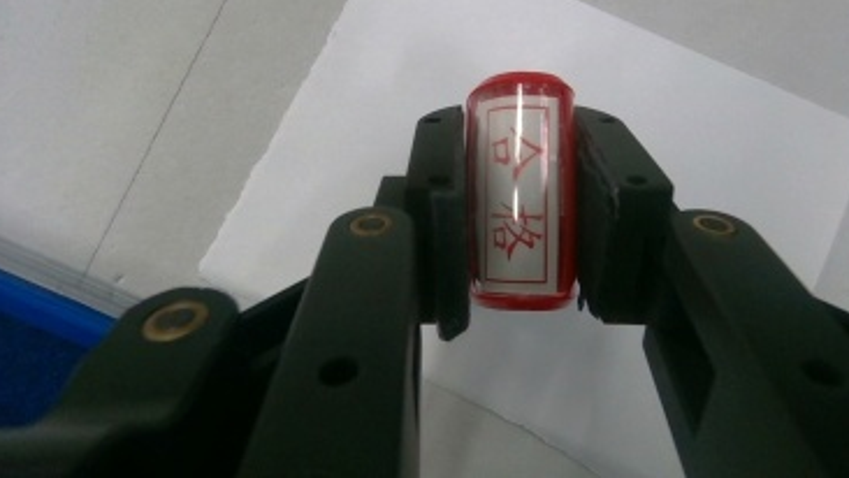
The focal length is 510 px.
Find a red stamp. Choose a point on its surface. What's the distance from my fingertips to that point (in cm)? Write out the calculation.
Where the fingertips would meet: at (502, 178), depth ≈ 10.8 cm
Red stamp: at (520, 193), depth ≈ 10.1 cm
Forward = object depth - fingertip depth = 10.1 - 10.8 = -0.7 cm
Right of the fingertips ≈ 0.3 cm
Down from the fingertips ≈ 0.3 cm
Distance = sqrt(forward^2 + right^2 + down^2) = sqrt((-0.7)^2 + 0.3^2 + 0.3^2) = 0.8 cm
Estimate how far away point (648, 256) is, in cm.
8.5
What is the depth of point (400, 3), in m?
0.136
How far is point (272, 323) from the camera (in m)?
0.074
